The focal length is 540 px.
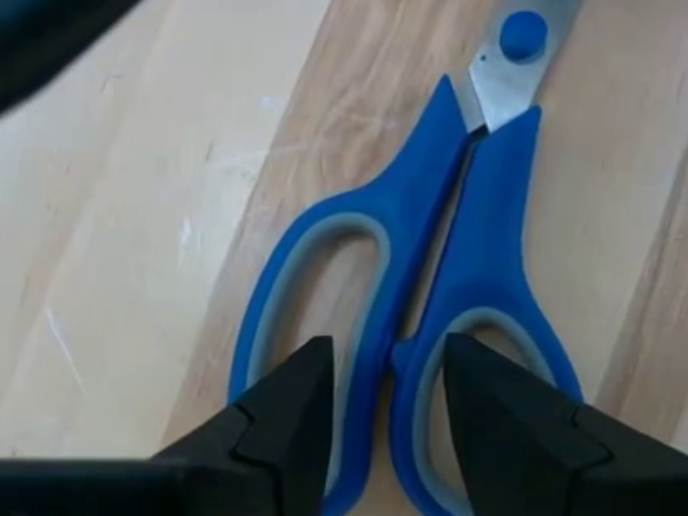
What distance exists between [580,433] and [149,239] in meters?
0.111

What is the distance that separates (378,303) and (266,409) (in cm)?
5.2

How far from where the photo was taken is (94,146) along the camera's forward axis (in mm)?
147

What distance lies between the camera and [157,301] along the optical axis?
5.37 inches

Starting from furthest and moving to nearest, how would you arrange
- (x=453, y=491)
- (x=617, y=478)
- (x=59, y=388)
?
(x=59, y=388) → (x=453, y=491) → (x=617, y=478)

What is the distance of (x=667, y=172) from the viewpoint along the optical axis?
0.118 meters

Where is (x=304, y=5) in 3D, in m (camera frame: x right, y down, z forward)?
(-0.010, -0.065, 0.141)

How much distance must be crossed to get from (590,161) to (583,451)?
80mm

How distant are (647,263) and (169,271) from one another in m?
0.112

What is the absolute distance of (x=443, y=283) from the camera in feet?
0.385

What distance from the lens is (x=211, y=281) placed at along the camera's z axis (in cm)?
13.5

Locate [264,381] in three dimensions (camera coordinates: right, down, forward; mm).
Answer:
(-12, 19, 82)

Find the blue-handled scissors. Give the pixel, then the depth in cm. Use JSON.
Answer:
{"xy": [448, 279], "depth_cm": 11.7}

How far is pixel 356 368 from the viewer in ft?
0.392

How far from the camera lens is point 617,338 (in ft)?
0.379

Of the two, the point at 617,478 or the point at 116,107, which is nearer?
the point at 617,478

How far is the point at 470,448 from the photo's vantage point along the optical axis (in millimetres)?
90
